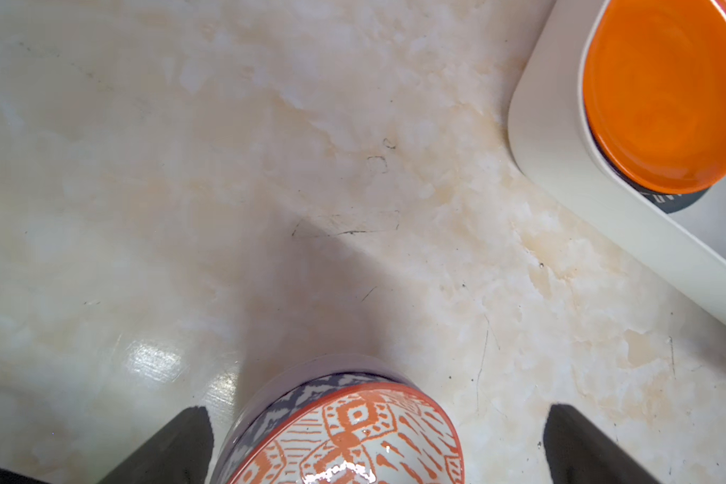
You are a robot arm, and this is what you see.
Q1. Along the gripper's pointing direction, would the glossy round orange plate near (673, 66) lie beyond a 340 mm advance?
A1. no

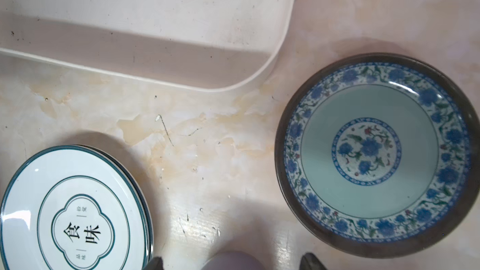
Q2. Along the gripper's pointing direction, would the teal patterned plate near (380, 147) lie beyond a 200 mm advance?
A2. no

